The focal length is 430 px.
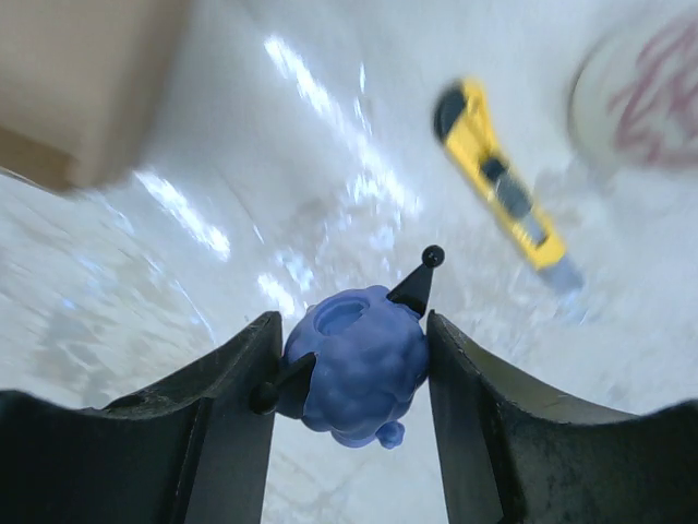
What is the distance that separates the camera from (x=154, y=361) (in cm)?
25.7

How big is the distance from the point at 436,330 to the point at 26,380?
251mm

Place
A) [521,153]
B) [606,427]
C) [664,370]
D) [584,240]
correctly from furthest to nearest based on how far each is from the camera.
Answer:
[664,370]
[584,240]
[521,153]
[606,427]

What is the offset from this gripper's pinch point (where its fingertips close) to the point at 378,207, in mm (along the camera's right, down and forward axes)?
(14, -53, 99)

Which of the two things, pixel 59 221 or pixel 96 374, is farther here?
pixel 96 374

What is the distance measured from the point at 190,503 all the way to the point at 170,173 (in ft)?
0.62

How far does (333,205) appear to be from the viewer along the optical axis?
0.797 feet

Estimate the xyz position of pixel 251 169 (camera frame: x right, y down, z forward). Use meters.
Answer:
(-0.056, -0.053, 0.228)

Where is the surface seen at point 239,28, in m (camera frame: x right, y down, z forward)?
(-0.057, -0.115, 0.203)

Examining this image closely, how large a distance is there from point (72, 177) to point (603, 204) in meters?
0.31

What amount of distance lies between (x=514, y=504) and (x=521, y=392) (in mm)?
19

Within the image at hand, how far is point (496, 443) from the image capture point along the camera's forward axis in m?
0.07

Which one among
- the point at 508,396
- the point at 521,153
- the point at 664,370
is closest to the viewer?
the point at 508,396

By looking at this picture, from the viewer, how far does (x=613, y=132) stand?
0.708 feet

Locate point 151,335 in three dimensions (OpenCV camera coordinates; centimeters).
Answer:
(-12.1, 3.9, 25.1)

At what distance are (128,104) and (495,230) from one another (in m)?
0.21

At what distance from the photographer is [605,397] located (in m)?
0.34

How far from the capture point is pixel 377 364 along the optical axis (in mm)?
125

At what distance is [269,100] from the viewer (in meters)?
0.22

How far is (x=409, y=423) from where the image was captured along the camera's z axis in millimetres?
311

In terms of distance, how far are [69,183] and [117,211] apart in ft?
0.08

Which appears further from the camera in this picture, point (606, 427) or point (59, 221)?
point (59, 221)

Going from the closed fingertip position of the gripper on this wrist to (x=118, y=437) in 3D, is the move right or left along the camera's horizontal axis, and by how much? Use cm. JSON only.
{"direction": "left", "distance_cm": 2.5}

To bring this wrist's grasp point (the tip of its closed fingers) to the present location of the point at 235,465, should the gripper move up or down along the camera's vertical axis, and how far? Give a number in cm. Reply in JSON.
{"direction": "down", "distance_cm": 2.3}

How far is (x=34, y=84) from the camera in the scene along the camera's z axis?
196 millimetres

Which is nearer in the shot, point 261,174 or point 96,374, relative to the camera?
point 261,174

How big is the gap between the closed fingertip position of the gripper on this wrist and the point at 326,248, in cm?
10.8
